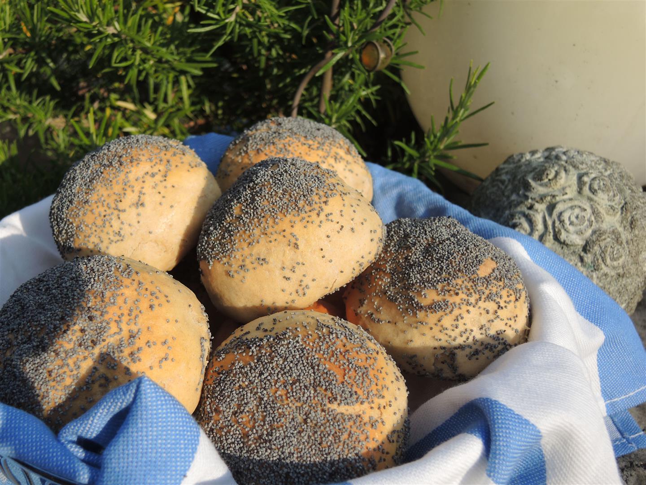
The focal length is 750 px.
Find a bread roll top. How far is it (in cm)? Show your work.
Location: (440, 299)
Endpoints: (364, 273), (528, 328)
Size in the image = √((528 - 364)² + (328 - 273)²) = 173 px
Real size ≈ 8.2 cm
Depth = focal length · real size / size in the image = 750 · 8.2 / 173 = 35.5 cm
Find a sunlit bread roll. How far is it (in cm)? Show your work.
Location: (285, 239)
Endpoints: (202, 276), (368, 202)
Size in the image = √((368 - 202)² + (276 - 202)²) = 182 px
Real size ≈ 8.4 cm
Depth = focal length · real size / size in the image = 750 · 8.4 / 182 = 34.6 cm
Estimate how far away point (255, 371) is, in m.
0.315
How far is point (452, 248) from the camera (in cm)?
36.7
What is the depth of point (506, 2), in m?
0.469
